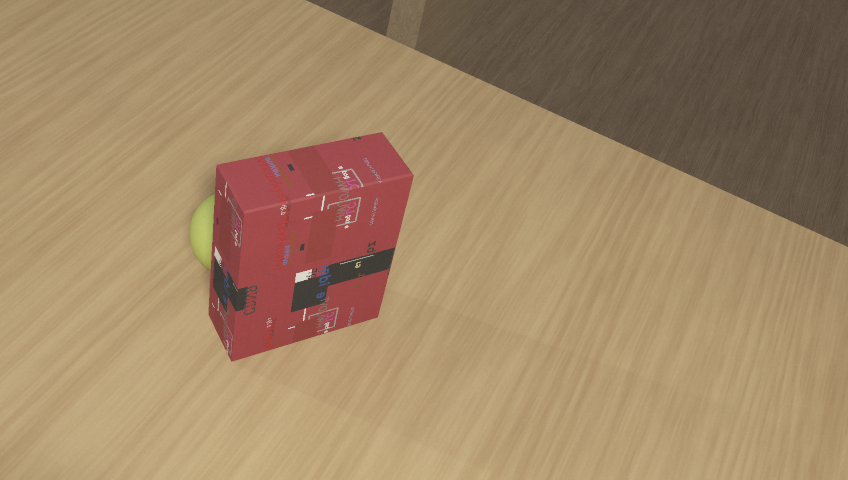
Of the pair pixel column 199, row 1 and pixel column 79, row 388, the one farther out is pixel column 199, row 1.
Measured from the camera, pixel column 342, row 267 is 0.39 meters away.
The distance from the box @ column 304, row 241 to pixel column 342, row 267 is 0.03 meters.
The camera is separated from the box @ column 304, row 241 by 0.36 meters.
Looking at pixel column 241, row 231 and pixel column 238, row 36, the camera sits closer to pixel column 241, row 231.
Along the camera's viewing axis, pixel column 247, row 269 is 0.36 meters out.
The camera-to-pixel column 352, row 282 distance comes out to 0.40 meters.
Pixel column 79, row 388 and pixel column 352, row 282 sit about 0.12 meters from each other.
